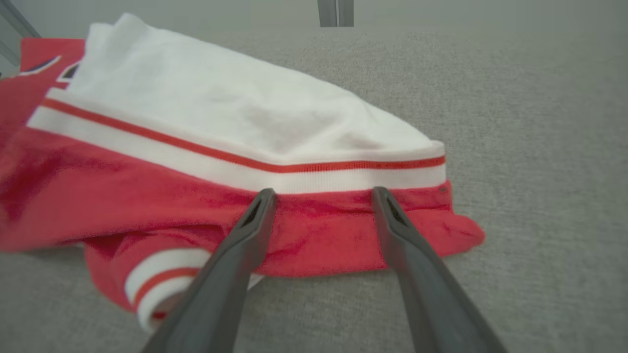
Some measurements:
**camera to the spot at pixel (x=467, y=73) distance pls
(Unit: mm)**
167 mm

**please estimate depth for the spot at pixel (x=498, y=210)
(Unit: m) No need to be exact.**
0.10 m

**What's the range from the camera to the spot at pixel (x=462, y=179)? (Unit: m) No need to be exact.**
0.11 m

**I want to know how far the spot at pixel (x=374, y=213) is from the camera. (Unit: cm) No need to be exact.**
10 cm

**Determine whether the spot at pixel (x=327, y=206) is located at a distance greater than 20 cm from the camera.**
nope

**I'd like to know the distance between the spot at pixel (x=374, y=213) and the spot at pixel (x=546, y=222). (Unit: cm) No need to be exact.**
7 cm

